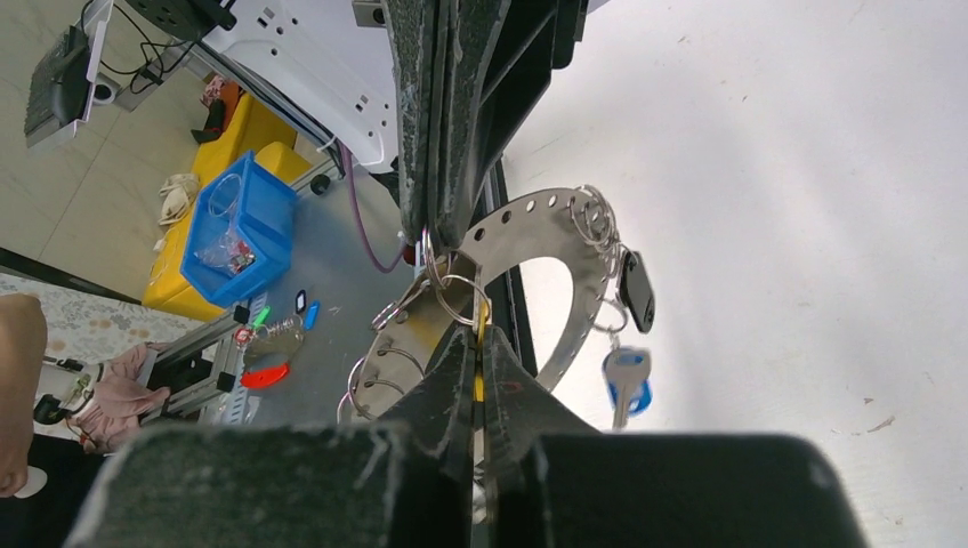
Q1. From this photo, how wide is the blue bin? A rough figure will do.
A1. Around 25 centimetres across.

